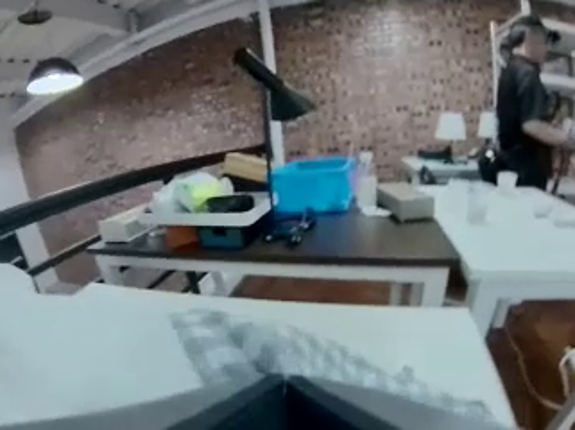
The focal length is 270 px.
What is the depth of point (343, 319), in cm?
39.4
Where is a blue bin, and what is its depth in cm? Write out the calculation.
Pixel: (308, 185)
Edge pixels: (271, 190), (355, 183)
Apparent span = sqrt((355 - 271)**2 + (190 - 183)**2) = 84 px
Real span ~ 30.2 cm
Depth = focal length * real span / apparent span = 270 * 30.2 / 84 = 97.1 cm
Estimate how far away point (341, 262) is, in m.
0.619
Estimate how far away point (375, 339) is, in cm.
34.7
